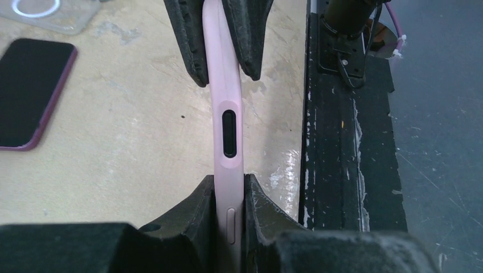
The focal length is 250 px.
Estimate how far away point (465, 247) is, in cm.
25.3
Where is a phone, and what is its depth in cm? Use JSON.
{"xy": [36, 61], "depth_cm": 28.2}
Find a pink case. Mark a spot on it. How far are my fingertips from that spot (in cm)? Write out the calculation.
Where the fingertips would meet: pixel (232, 180), depth ≈ 14.8 cm
Pink case: pixel (224, 72), depth ≈ 8.8 cm
Ahead = object depth - fingertip depth = 8.8 - 14.8 = -6.0 cm
Right of the fingertips ≈ 0.0 cm
Down from the fingertips ≈ -4.9 cm
Distance = √(ahead² + right² + down²) = √((-6.0)² + 0.0² + (-4.9)²) = 7.7 cm
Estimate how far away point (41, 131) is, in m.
0.248
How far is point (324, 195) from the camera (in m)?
0.261
